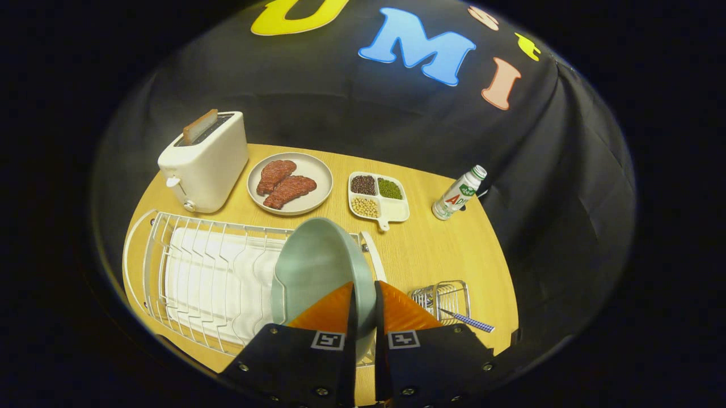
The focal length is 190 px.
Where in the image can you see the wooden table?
(448, 249)

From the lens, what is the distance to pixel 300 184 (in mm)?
406

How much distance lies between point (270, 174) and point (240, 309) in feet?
1.113

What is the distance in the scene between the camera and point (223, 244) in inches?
10.39

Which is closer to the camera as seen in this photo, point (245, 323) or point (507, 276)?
point (245, 323)

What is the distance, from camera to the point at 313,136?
1.801 feet

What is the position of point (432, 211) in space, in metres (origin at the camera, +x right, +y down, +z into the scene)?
(0.185, -0.002, 0.519)

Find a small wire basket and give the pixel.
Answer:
[443,297]

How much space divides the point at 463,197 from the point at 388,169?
0.261 meters

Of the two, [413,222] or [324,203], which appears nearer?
[324,203]

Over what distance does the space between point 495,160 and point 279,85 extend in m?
0.956

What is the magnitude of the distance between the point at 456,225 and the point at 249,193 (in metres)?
0.556

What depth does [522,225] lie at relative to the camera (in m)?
0.713

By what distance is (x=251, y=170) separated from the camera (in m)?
0.369

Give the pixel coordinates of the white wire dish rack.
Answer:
(187,266)

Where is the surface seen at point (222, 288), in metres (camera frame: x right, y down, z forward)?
(-0.250, 0.151, 0.214)

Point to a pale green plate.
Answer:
(317, 266)

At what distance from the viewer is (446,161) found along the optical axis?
734 mm

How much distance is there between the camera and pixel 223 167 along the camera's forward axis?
27.5cm

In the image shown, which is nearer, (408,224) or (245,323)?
(245,323)

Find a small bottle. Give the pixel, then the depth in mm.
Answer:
[458,194], 428 mm

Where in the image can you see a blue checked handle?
[468, 321]

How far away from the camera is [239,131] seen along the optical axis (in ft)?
0.963
